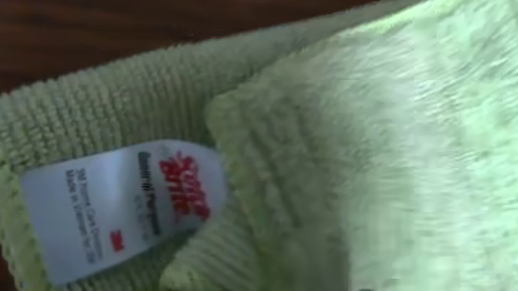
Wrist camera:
> From the camera's view, to reach the white tag, which way must the cloth located at (x=399, y=117) travel horizontally?
left
> Within the camera frame, is the white tag situated up or down from the cloth located at (x=399, y=117)?
down
> Is the white tag too wide to be grasped by fingers that can open only to 0.3 inches?
yes
